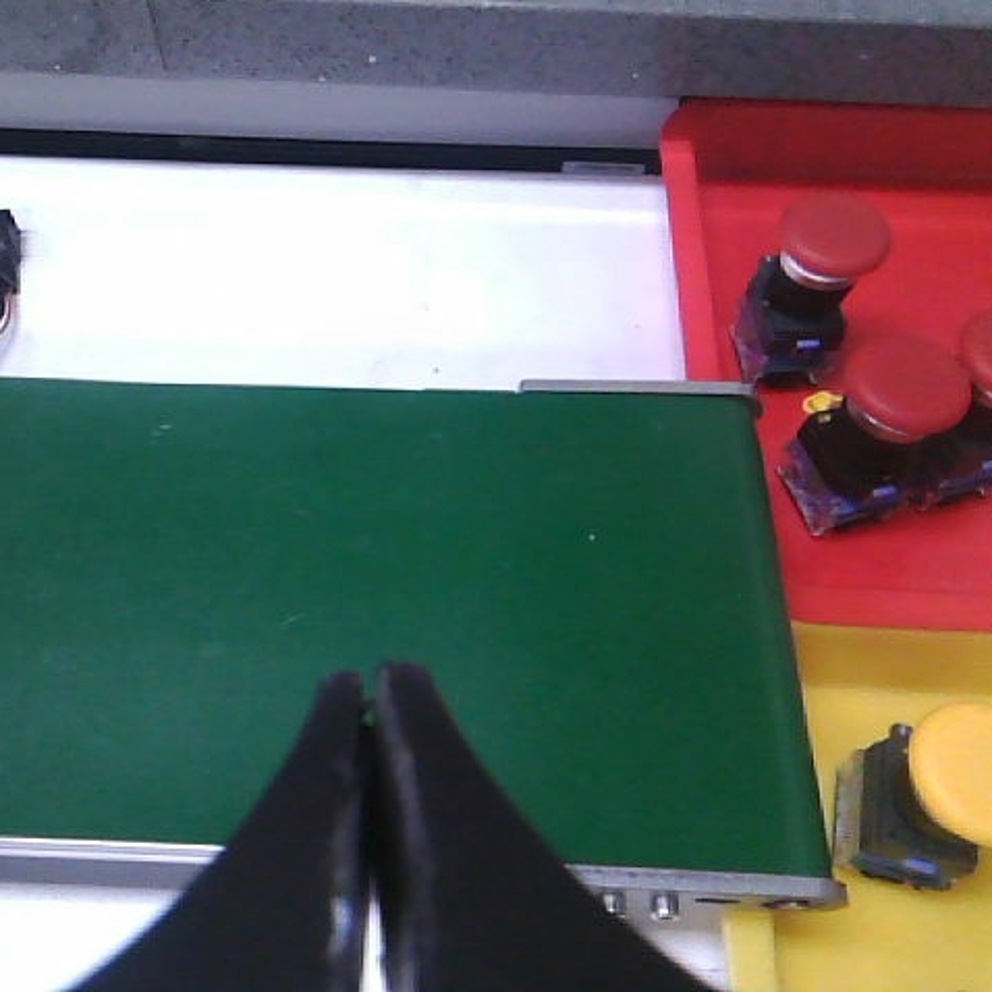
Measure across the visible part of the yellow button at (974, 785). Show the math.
True size ≈ 3.5 cm
Endpoints: (974, 704), (974, 841)
Size in the image = 841 − 704 = 137 px
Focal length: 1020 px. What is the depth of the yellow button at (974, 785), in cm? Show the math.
Depth = focal length × true size / size in the image = 1020 × 3.5 / 137 = 26.1 cm
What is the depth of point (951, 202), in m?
0.461
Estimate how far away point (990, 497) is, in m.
0.386
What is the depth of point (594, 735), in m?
0.280
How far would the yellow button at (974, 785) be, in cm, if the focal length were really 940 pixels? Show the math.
Depth = focal length × true size / size in the image = 940 × 3.5 / 137 = 24.0 cm
